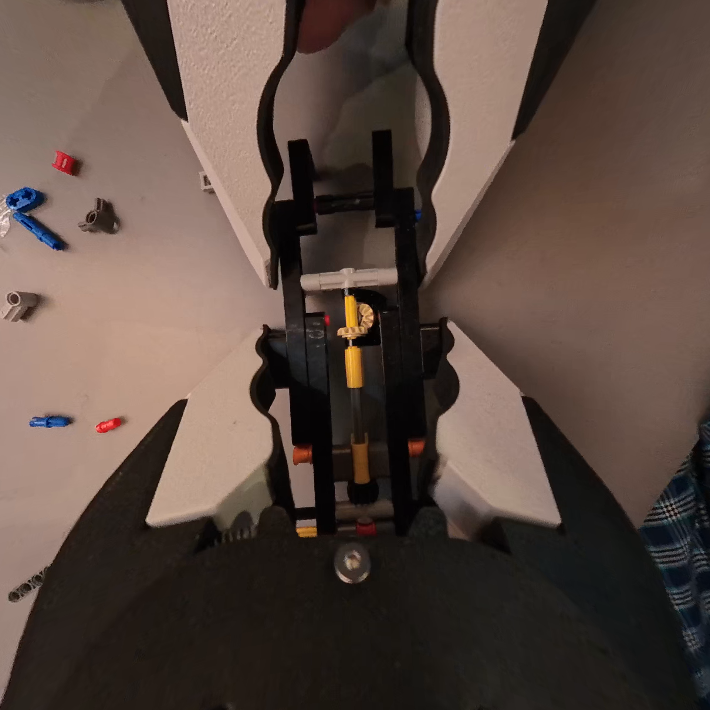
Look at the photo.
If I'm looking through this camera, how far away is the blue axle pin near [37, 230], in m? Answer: 0.144
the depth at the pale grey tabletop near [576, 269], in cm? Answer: 14.7
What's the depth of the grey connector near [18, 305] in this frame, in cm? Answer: 14.5
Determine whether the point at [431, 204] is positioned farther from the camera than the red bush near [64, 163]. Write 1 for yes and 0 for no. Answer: 0
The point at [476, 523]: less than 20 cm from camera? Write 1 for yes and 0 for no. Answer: 1
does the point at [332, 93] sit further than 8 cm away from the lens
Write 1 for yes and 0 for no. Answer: 1
